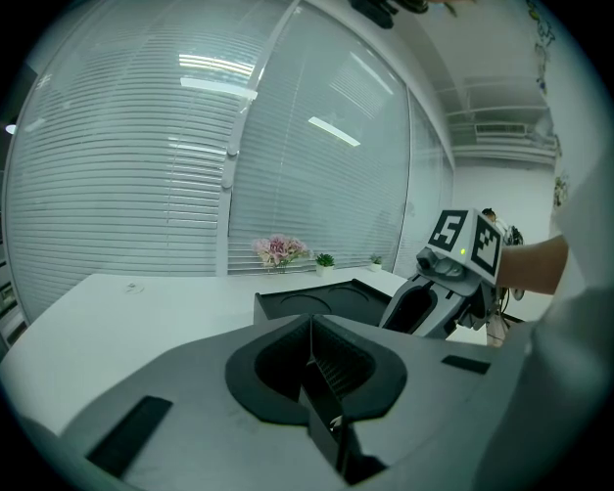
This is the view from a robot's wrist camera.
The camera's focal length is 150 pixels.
Q: What's the distance from my viewpoint to the surface at (270, 283)? A rough figure will do.
A: 434 millimeters
Q: Next, the distance between the surface at (220, 144) and the surface at (405, 367). A rough figure will do.
A: 536 millimeters
Q: distance from the surface at (236, 270) to the surface at (386, 349)? A rough figure will do.
A: 474 millimeters
Q: Say the depth of the surface at (386, 349). A rough figure will do.
A: 55 millimeters
Q: If I drew a straight line from the surface at (338, 231) to the surface at (242, 343), how long would it be? A rough figure will do.
A: 615 millimeters
Q: Would you say the surface at (405, 367) lies more than 80 millimeters from where the camera is? Reply YES or NO.
A: NO
Q: How far away from the viewer does the surface at (236, 270) sit? A rough figure will do.
A: 447 millimeters
